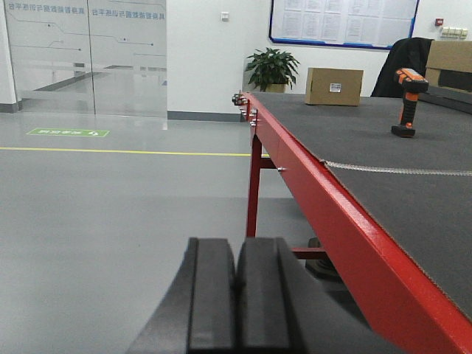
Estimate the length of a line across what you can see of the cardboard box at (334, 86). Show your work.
Actual size ≈ 23.9 cm
Edge pixels: (307, 85), (361, 88)
Apparent size = √((361 − 307)² + (88 − 85)²) = 54 px
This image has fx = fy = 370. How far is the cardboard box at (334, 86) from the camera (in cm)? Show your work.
Depth = focal length × actual size ÷ apparent size = 370 × 23.9 ÷ 54 = 163.8 cm
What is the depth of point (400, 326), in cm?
37.4
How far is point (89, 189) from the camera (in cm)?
237.9
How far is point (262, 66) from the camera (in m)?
4.318
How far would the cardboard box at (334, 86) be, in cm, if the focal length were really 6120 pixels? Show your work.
Depth = focal length × actual size ÷ apparent size = 6120 × 23.9 ÷ 54 = 2708.7 cm
